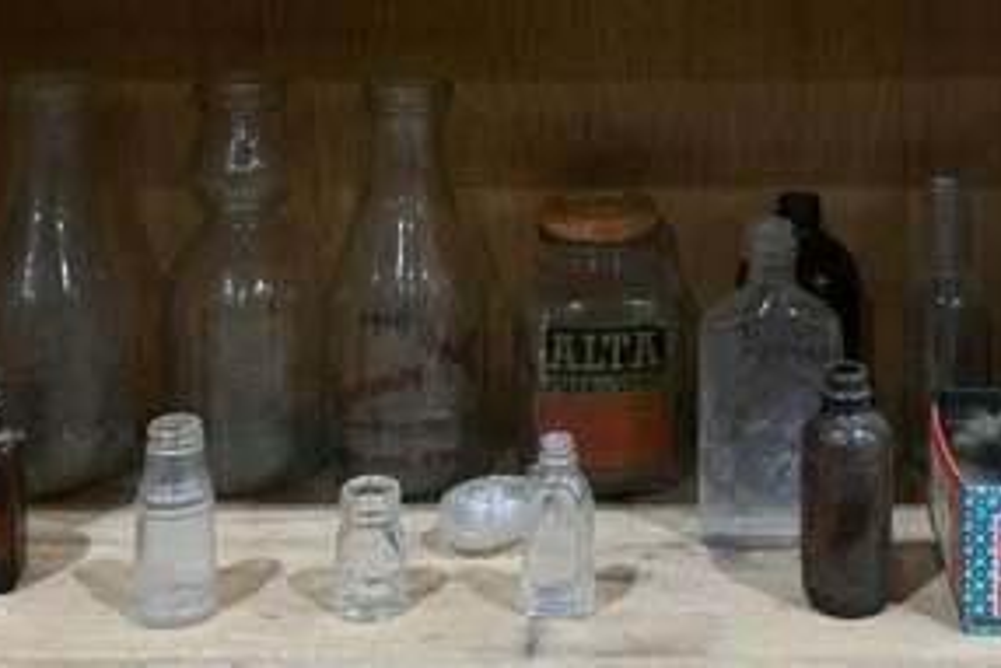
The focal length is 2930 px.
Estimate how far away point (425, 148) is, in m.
1.684
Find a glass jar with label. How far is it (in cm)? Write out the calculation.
Location: (610, 340)
Edges: (593, 194), (624, 494)
Size in pixels = √((624 - 593)² + (494 - 194)²) = 302 px
Physical size ≈ 17.1 cm
Depth = focal length · physical size / size in pixels = 2930 · 17.1 / 302 = 165.9 cm
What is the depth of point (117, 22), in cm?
178.0
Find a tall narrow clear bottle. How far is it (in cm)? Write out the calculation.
Location: (407, 306)
Edges: (404, 82), (414, 494)
Size in pixels = √((414 - 404)² + (494 - 82)²) = 412 px
Physical size ≈ 23.7 cm
Depth = focal length · physical size / size in pixels = 2930 · 23.7 / 412 = 168.5 cm
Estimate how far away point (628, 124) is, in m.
1.790
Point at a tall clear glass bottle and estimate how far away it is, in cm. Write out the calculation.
Location: (54, 302)
Edges: (40, 78), (68, 487)
Size in pixels = √((68 - 40)² + (487 - 78)²) = 410 px
Physical size ≈ 23.6 cm
Depth = focal length · physical size / size in pixels = 2930 · 23.6 / 410 = 168.7 cm
